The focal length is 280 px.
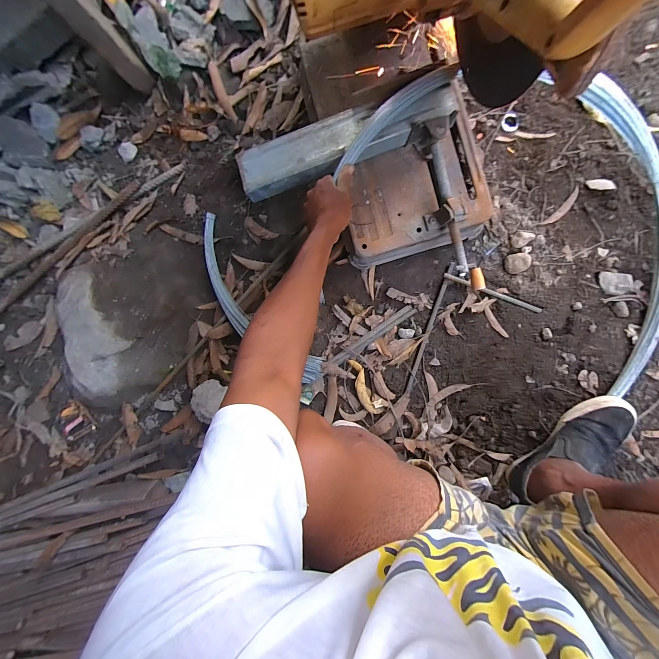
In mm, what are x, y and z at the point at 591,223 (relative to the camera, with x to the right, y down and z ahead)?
(520, -210, 554)

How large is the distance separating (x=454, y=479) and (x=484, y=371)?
9.40 inches

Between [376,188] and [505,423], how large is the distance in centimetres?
55.2

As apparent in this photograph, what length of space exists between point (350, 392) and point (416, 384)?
0.483 feet

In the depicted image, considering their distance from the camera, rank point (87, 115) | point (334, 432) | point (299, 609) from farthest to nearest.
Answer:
point (87, 115) > point (334, 432) > point (299, 609)

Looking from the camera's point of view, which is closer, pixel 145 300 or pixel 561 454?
pixel 561 454

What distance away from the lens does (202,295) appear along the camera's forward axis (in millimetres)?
684

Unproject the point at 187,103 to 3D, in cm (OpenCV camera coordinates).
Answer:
(-31.7, -50.5, 62.4)

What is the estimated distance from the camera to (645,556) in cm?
30.0

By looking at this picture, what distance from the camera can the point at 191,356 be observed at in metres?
0.660

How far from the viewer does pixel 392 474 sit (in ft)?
1.084

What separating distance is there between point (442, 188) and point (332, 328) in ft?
1.140

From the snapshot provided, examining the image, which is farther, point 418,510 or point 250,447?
point 418,510

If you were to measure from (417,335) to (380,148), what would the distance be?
0.370 metres

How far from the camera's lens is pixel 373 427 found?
0.616 metres

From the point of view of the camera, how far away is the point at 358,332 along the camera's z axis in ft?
2.066

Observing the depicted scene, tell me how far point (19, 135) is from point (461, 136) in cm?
97.8

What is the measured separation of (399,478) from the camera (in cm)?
33.6

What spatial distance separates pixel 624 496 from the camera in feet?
1.215

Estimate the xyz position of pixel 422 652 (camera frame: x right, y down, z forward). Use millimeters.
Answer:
(53, 183, 158)

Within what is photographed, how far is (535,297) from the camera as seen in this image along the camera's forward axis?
22.69 inches

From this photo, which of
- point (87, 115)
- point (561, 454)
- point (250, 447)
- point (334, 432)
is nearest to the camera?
point (250, 447)

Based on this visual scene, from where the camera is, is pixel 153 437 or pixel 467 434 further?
pixel 153 437
